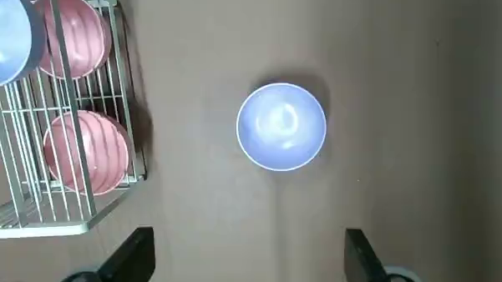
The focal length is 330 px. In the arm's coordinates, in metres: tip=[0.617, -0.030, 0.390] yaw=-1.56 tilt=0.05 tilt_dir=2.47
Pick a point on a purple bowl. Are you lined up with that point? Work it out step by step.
Purple bowl: pixel (281, 127)
Where the gripper would land: (275, 121)
Error right in the picture: about 0.011 m
Error up in the picture: about -0.009 m
Picture right, in the arm's axes = (cos(yaw), sin(yaw)) = (cos(-1.56), sin(-1.56)) = (0.011, -1.000)
Picture up, in the arm's axes = (-sin(yaw), cos(yaw)) = (1.000, 0.011)
Move = error right * picture right + error up * picture up = 0.011 * (0.011, -1.000) + (-0.009) * (1.000, 0.011) = (-0.009, -0.011) m
Goal = tip + move = (0.617, -0.030) + (-0.009, -0.011) = (0.608, -0.041) m
Distance to move = sqrt((-0.009)^2 + (-0.011)^2) = 0.014 m
Lined up (within 0.02 m)? 0.014 < 0.02, so yes
